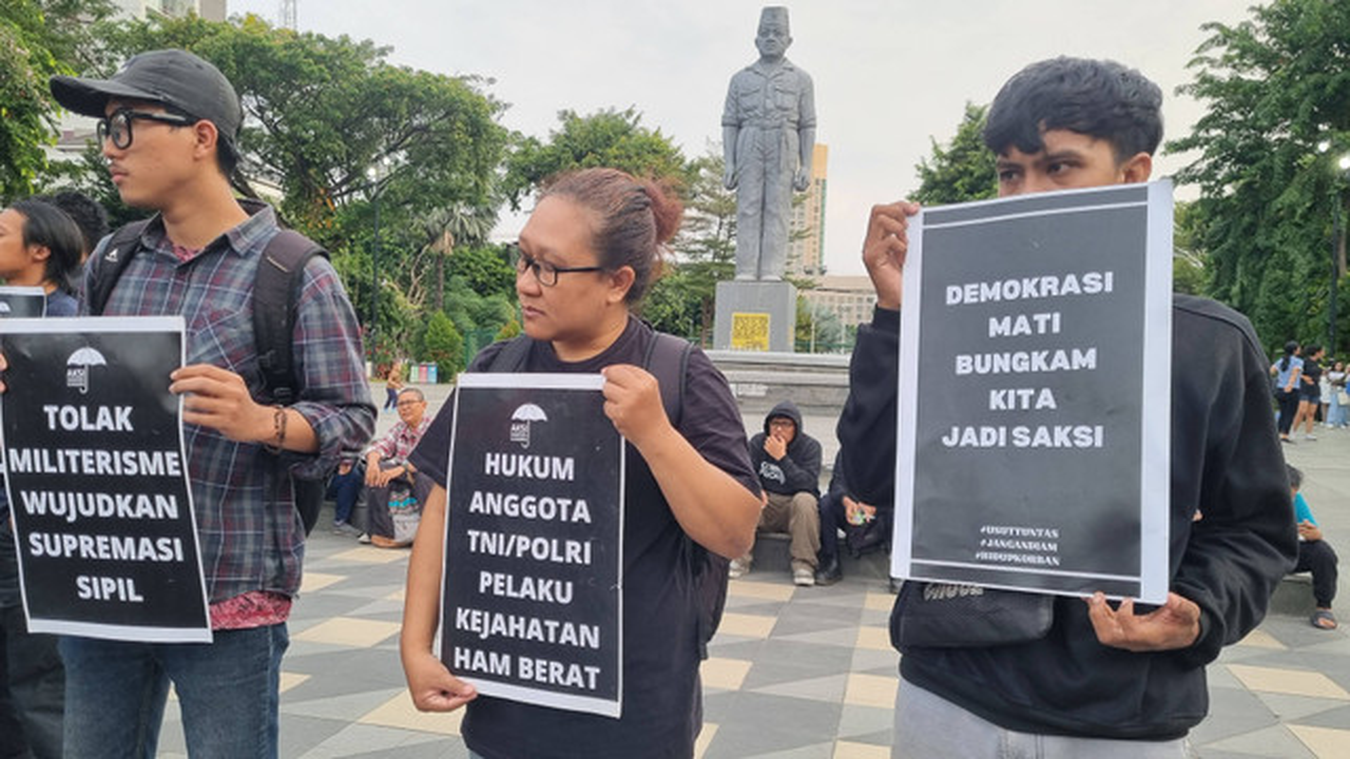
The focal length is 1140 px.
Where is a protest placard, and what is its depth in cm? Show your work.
Pixel: (1036, 393)
Opposite edges: (1028, 587), (1049, 195)
Span in the image = sqrt((1049 - 1028)^2 + (587 - 195)^2) = 393 px
Actual span: about 39.4 cm
Depth = focal length * actual span / span in the image = 1140 * 39.4 / 393 = 114.3 cm
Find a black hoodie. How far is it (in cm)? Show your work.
Pixel: (1199, 549)
Opposite edges: (941, 696), (1270, 414)
Span in the image = sqrt((1270 - 941)^2 + (696 - 414)^2) = 433 px
Actual span: about 43.3 cm
Depth = focal length * actual span / span in the image = 1140 * 43.3 / 433 = 114.0 cm
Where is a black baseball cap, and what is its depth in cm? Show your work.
Pixel: (159, 87)
Opposite edges: (51, 81), (237, 95)
Span in the image = sqrt((237 - 51)^2 + (95 - 81)^2) = 187 px
Actual span: about 24.1 cm
Depth = focal length * actual span / span in the image = 1140 * 24.1 / 187 = 146.9 cm
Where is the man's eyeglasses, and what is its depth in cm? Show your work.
Pixel: (125, 119)
Opposite edges: (100, 131), (195, 121)
Span in the image = sqrt((195 - 100)^2 + (131 - 121)^2) = 96 px
Actual span: about 12.2 cm
Depth = focal length * actual span / span in the image = 1140 * 12.2 / 96 = 144.9 cm
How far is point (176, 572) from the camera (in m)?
1.392
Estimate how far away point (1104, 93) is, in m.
1.153
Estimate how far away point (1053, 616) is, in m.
1.147
